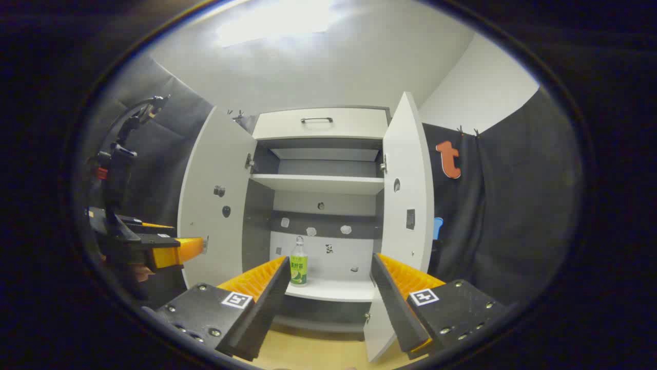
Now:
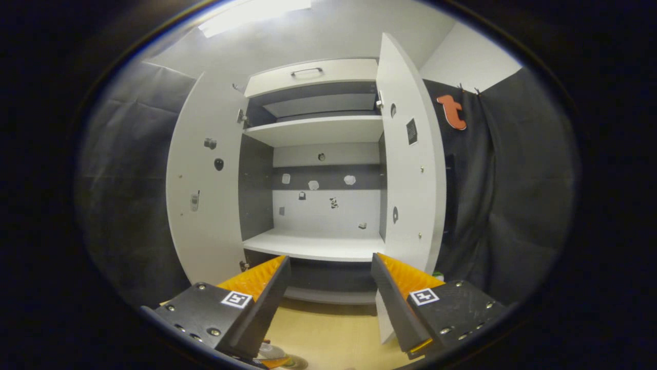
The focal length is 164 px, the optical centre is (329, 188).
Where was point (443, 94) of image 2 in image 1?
[442, 141]
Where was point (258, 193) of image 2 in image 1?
[257, 233]
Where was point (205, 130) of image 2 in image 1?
[214, 176]
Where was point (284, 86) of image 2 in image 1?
[293, 135]
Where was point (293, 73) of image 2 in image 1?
[304, 120]
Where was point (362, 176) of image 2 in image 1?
[357, 227]
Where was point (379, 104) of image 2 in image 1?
[382, 166]
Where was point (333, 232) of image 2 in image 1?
[326, 273]
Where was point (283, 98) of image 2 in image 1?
[291, 145]
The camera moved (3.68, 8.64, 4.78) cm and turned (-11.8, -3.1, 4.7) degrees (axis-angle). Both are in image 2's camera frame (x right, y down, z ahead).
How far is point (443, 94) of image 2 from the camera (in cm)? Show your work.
Match in image 1: (442, 141)
Lens distortion: too large to triangulate
Depth by eye ≈ 67.2 cm
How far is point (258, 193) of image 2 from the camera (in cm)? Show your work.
Match in image 1: (257, 233)
Lens distortion: too large to triangulate
Depth by eye ≈ 62.0 cm
